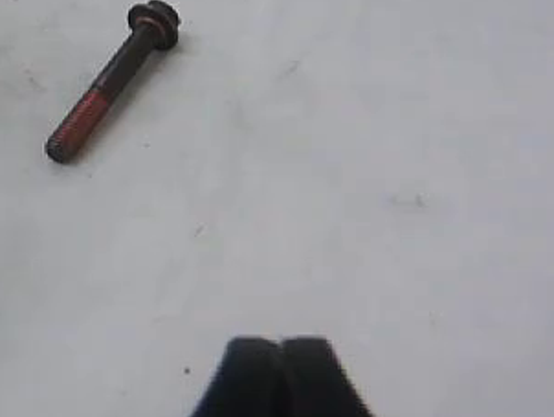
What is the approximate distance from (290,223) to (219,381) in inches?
7.15

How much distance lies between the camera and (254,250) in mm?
276

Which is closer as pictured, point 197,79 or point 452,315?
point 452,315

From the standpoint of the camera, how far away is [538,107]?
12.67 inches

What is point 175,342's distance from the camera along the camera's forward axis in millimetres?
254

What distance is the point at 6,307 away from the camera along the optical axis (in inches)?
10.23

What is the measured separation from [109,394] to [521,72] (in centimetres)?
19.1

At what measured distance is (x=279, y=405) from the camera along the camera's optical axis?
0.098 m

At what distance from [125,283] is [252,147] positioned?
0.220 ft

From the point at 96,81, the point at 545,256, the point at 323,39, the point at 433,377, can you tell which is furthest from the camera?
the point at 323,39

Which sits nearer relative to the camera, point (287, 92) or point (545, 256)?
point (545, 256)

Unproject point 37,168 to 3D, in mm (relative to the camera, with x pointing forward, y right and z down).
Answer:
(294, -78, -13)

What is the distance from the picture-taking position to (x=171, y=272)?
0.883 ft

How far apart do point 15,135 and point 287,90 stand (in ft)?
0.312

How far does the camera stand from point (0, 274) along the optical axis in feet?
0.877

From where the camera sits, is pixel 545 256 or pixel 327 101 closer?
pixel 545 256

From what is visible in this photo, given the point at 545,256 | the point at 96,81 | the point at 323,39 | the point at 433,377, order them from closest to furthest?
1. the point at 433,377
2. the point at 545,256
3. the point at 96,81
4. the point at 323,39

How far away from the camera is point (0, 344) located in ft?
0.828

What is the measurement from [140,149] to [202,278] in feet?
0.187

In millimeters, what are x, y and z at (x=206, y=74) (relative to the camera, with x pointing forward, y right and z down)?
(327, -26, -49)

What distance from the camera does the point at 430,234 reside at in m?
0.282

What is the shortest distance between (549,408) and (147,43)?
18.4 centimetres

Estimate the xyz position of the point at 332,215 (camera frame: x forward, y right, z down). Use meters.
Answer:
(0.286, 0.018, 0.002)
